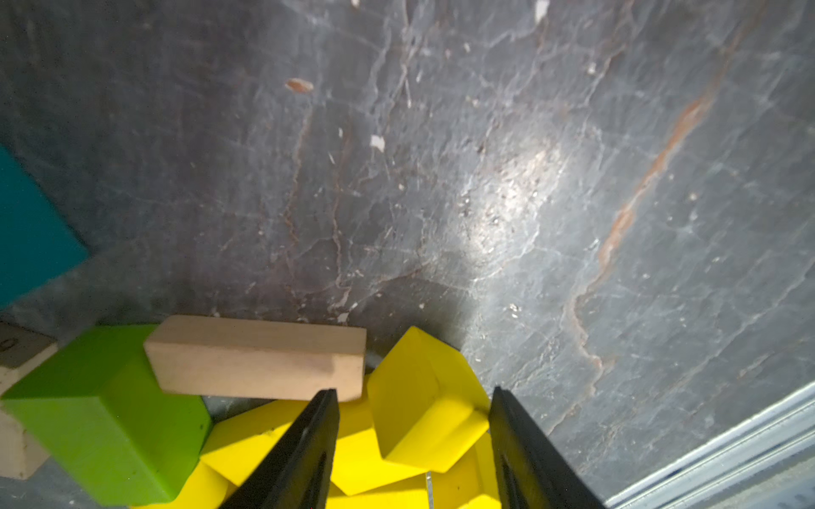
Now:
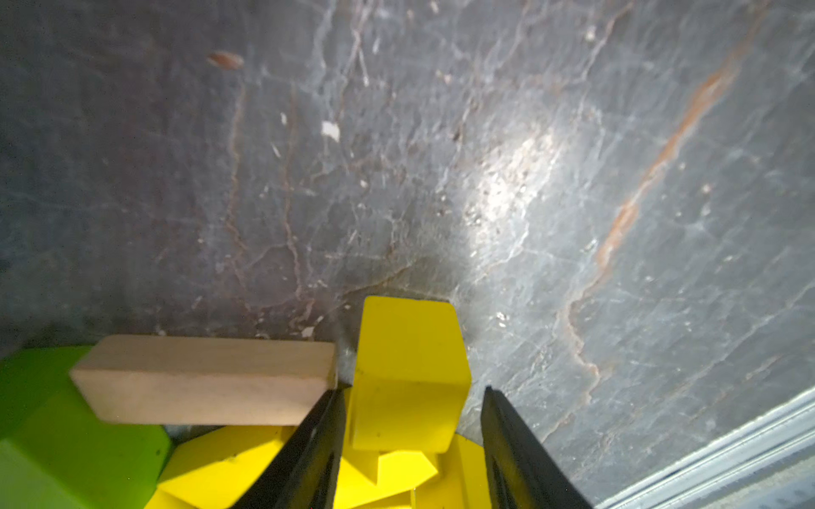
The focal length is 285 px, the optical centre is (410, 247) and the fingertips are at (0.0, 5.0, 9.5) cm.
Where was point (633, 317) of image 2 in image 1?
[632, 312]
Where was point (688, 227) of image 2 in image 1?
[679, 230]
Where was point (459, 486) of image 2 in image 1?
[474, 471]
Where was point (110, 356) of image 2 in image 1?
[176, 331]
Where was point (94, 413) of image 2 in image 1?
[157, 382]
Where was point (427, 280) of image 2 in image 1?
[450, 273]
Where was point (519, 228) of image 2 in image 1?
[531, 228]
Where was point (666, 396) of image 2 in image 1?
[665, 390]
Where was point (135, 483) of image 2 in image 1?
[183, 452]
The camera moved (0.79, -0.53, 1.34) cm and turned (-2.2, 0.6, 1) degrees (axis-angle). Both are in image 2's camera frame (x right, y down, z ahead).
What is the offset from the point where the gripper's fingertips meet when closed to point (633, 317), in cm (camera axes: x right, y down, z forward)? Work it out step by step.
In image 1: (632, 312)
Lens distortion: small
Corrected for the turn = (632, 312) rotated by (2.2, -0.6, -1) degrees = (627, 296)
Shift in y = 296 − 317 = -21 px
Pixels from centre = 296 − 247 = 49 px
Depth = (focal length × move down − pixels from centre × move ahead) / shift = (285 × (-0.53) − 49 × 1.34) / (-21) = (-151.05 − 65.66) / (-21) = -216.71 / (-21) = 10.3 cm
Right of the camera = (x − centre x) × depth / focal length = (633 − 410) × 10.3 / 285 = 8.1 cm
Down from the camera = (y − centre y) × depth / focal length = (317 − 247) × 10.3 / 285 = 2.5 cm
From the fingertips = (right, down, depth) − fingertips = (8.1, 2.5, 10.3) − (0.0, 5.0, 9.5) = (8.1, -2.5, 0.8) cm
Between the fingers? no
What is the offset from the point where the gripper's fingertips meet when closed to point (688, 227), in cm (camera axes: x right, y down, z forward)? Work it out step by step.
In image 1: (679, 230)
Lens distortion: small
Corrected for the turn = (679, 230) rotated by (2.2, -0.6, -1) degrees = (674, 215)
Shift in x = 674 − 688 = -14 px
Pixels from centre = 674 − 410 = 264 px
Depth = (focal length × move right − pixels from centre × move ahead) / shift = (285 × 0.79 − 264 × 1.34) / (-14) = (225.15 − 353.76) / (-14) = -128.61 / (-14) = 9.2 cm
Right of the camera = (x − centre x) × depth / focal length = (688 − 410) × 9.2 / 285 = 9.0 cm
Down from the camera = (y − centre y) × depth / focal length = (227 − 247) × 9.2 / 285 = -0.6 cm
From the fingertips = (right, down, depth) − fingertips = (9.0, -0.6, 9.2) − (0.0, 5.0, 9.5) = (9.0, -5.6, -0.3) cm
Between the fingers? no
